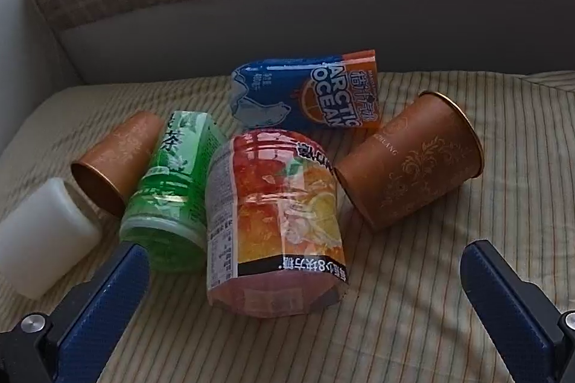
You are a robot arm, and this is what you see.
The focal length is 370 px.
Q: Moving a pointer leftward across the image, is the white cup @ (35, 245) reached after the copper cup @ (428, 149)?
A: yes
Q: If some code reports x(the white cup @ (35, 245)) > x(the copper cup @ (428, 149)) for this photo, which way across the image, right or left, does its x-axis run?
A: left
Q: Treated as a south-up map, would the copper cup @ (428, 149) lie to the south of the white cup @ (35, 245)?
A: yes
